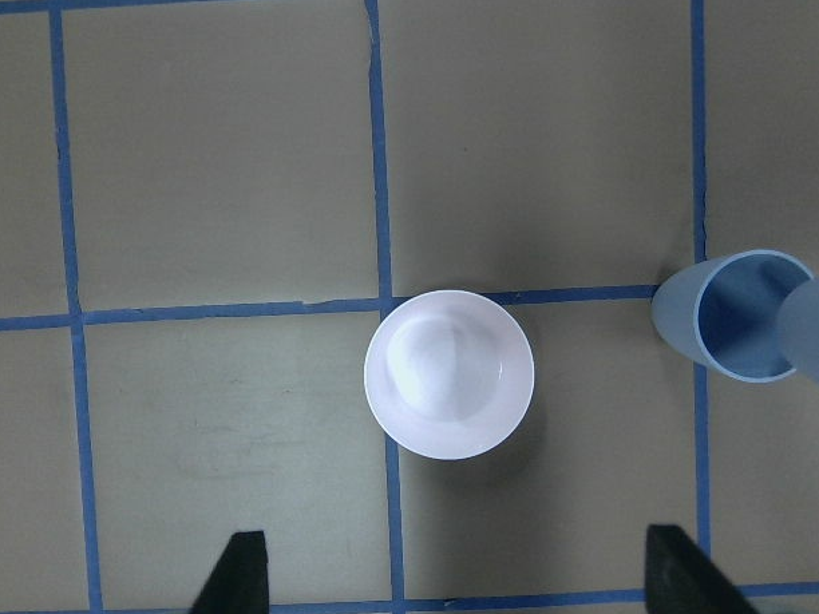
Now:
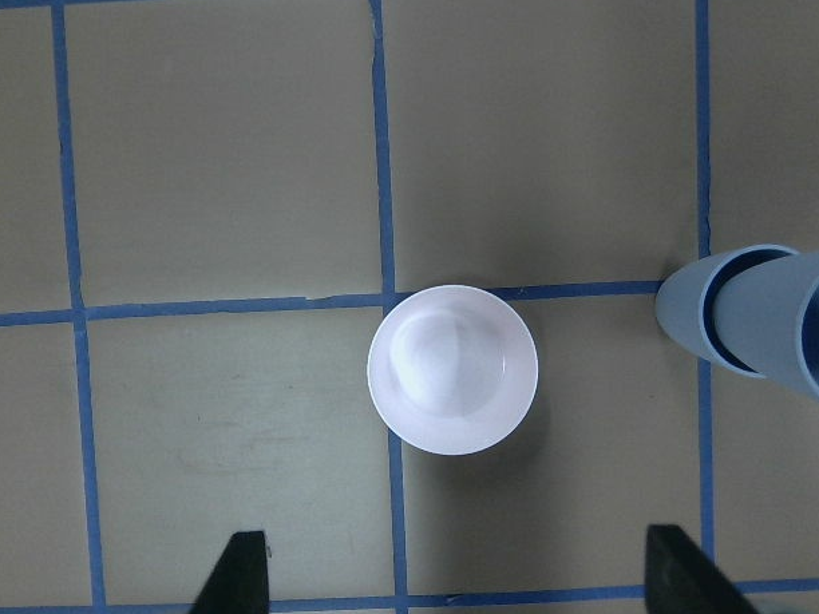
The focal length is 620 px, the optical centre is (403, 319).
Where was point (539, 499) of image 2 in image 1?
[536, 503]
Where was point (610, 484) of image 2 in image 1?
[607, 488]
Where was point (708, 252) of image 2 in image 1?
[704, 256]
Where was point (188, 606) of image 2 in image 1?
[184, 610]
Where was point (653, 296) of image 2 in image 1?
[649, 300]
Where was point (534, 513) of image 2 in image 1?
[531, 517]
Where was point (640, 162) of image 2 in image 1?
[636, 167]
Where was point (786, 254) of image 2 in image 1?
[781, 260]
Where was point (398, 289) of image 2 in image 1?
[394, 294]
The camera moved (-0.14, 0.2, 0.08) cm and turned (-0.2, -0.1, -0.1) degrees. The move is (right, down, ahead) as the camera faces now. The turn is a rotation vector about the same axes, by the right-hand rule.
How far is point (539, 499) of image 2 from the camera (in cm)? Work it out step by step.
Same point in image 1: (536, 503)
Lens distortion: small
Corrected for the turn = (536, 503) rotated by (0.2, 0.1, 0.1) degrees = (537, 501)
Shift in x = 537 - 539 = -2 px, too small to triangulate
Depth by eye ≈ 48.2 cm
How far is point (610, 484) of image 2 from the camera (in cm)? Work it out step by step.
Same point in image 1: (607, 488)
Lens distortion: small
Corrected for the turn = (607, 488) rotated by (0.2, 0.1, 0.1) degrees = (608, 486)
Shift in x = 608 - 610 = -2 px, too small to triangulate
Depth by eye ≈ 48.0 cm
